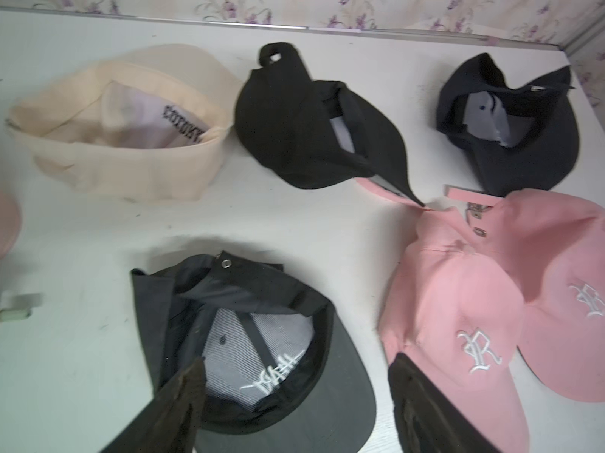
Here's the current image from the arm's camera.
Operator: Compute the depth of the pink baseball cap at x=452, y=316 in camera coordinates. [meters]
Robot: 0.287
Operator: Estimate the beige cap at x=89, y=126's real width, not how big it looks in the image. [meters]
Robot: 0.216
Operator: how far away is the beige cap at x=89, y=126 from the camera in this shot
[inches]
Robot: 11.8
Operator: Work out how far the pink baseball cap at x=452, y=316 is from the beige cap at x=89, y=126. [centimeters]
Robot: 46.8
